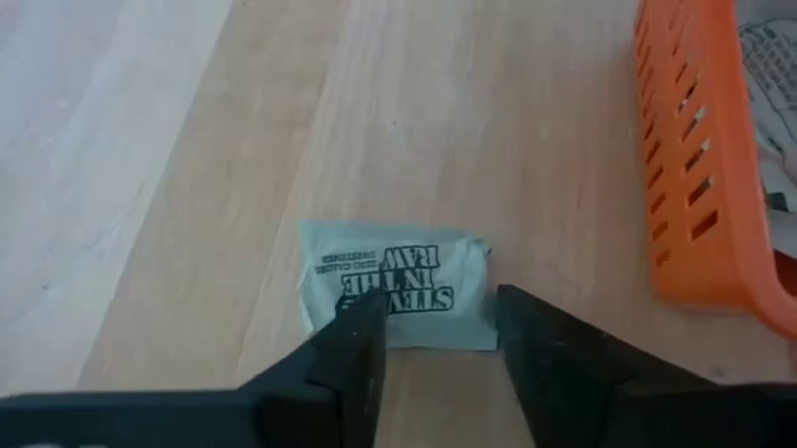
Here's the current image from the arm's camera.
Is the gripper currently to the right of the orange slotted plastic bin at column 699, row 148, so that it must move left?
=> no
